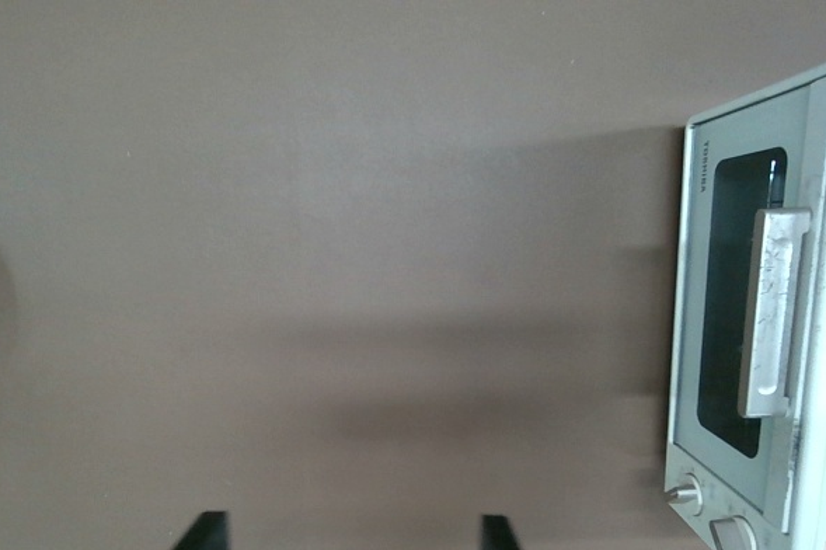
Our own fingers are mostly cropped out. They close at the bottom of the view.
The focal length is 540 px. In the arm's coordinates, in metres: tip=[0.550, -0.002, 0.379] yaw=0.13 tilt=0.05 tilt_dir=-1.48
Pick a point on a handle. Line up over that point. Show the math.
Handle: pixel (773, 317)
Where the gripper would land: (390, 321)
Gap right in the image ≈ 0.246 m
Gap up in the image ≈ 0.026 m
Image right, in the arm's axes = (cos(yaw), sin(yaw)) = (cos(0.13), sin(0.13)) = (0.992, 0.130)
Image up, in the arm's axes = (-sin(yaw), cos(yaw)) = (-0.130, 0.992)
Move = gap right * image right + gap up * image up = 0.246 * (0.992, 0.130) + 0.026 * (-0.130, 0.992) = (0.241, 0.058) m
Target = tip + move = (0.550, -0.002) + (0.241, 0.058) = (0.791, 0.056) m
Distance to move = sqrt(0.241^2 + 0.058^2) = 0.248 m
Already lined up (within 0.02 m)? 0.248 >= 0.02, so no
